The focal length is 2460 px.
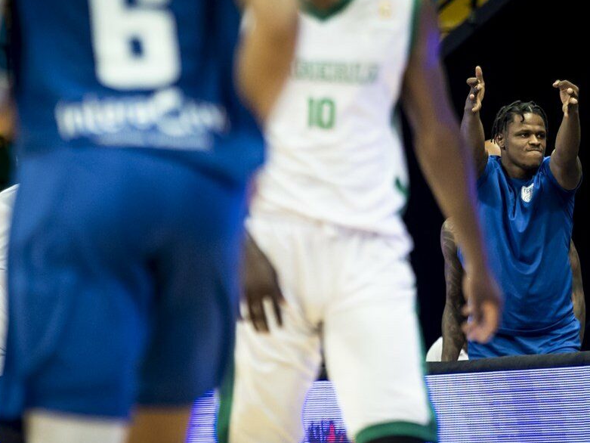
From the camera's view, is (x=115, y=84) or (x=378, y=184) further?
(x=378, y=184)

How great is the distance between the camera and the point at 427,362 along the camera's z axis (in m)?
10.2

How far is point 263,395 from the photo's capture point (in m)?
6.58

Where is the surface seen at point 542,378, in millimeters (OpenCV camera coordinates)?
(925, 587, 9193)

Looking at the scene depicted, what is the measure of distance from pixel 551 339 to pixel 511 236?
52cm

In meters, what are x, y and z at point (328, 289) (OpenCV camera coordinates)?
(0.09, 0.18, 6.38)

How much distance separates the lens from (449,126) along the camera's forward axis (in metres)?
6.43

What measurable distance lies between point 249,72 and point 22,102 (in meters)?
0.35

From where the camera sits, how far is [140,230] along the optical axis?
11.3ft

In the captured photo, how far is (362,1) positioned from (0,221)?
4.30 metres

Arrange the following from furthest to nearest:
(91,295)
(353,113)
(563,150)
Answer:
(563,150) → (353,113) → (91,295)

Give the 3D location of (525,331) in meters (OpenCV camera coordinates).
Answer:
(1.01, 0.48, 10.80)

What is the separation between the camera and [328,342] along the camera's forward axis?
640cm

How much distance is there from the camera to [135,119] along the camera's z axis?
139 inches

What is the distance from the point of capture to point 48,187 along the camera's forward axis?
3438 millimetres

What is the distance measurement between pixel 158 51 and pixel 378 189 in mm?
2947

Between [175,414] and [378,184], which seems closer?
[175,414]

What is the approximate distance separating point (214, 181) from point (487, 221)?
7427 millimetres

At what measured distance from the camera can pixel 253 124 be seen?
383 centimetres

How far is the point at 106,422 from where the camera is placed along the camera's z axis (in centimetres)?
343

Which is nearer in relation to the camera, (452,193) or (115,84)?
(115,84)

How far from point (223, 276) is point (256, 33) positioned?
37cm

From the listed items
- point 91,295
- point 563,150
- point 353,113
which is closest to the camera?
point 91,295
